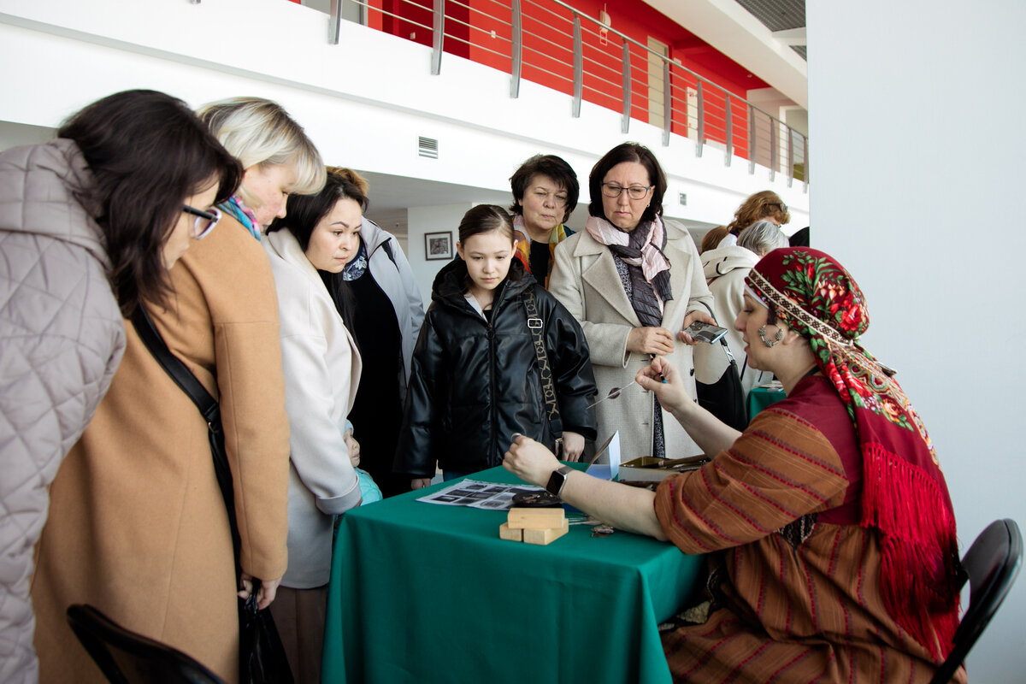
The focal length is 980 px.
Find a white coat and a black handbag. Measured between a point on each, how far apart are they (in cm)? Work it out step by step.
White coat: pixel (313, 410), depth: about 208.2 cm
Black handbag: pixel (725, 394), depth: about 322.3 cm
Gap across the image: about 112.5 cm
Depth gap = 322.3 - 208.2 = 114.1 cm
Distance = sqrt(gap across the image^2 + depth gap^2) = sqrt(112.5^2 + 114.1^2) = 160.2 cm
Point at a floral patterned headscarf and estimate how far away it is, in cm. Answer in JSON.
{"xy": [881, 441], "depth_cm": 174.3}
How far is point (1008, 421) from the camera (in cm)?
244.4
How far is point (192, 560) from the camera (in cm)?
172.1
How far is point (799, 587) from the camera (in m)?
1.76
